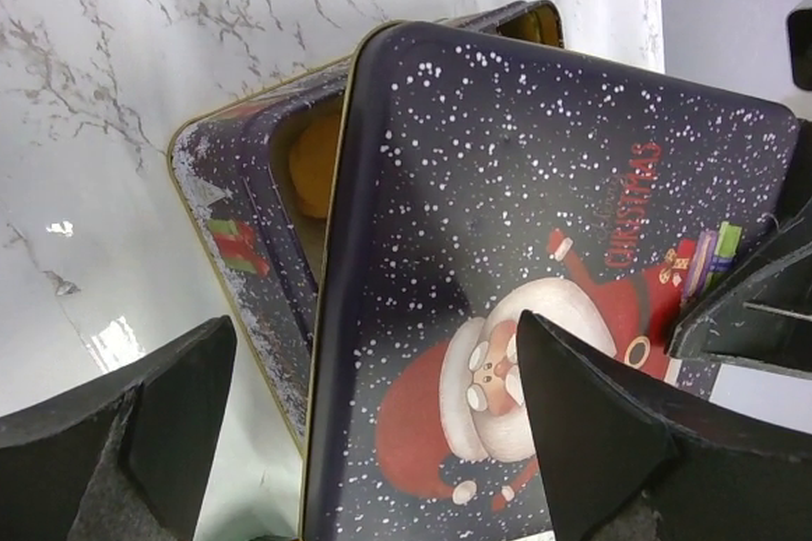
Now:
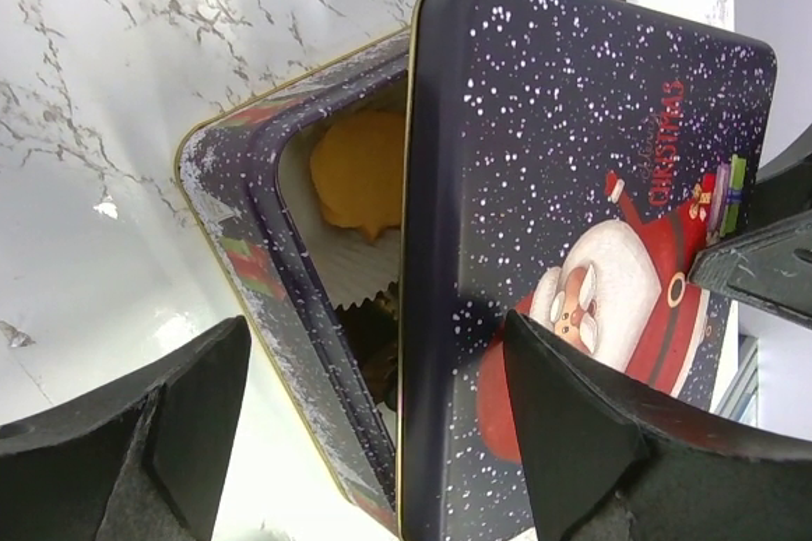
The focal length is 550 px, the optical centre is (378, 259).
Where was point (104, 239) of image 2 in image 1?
[137, 205]
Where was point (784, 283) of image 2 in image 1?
moved
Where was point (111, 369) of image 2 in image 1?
[138, 322]
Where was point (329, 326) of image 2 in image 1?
moved
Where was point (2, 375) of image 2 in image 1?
[48, 319]
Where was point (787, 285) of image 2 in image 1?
moved
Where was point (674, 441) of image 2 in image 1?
on the gripper
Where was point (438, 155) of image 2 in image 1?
moved
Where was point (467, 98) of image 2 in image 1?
moved
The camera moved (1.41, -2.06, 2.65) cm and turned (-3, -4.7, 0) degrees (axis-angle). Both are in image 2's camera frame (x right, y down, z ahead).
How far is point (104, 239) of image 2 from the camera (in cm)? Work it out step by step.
Same point in image 1: (137, 205)
Lens distortion: small
Without the rotation = (137, 205) rotated by (3, 4.7, 0) degrees = (188, 178)
Parallax in x = 188 − 104 = 84 px
Pixels from centre = 188 − 378 = -190 px
Depth = (focal length × move right − pixels from centre × move ahead) ÷ parallax = (550 × 1.41 − (-190) × 2.65) ÷ 84 = (775.5 − (-503.5)) ÷ 84 = 1279 ÷ 84 = 15.2 cm
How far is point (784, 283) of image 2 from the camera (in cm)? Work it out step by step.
Same point in image 1: it moved, so can't triangulate
Depth by eye ≈ 19.8 cm
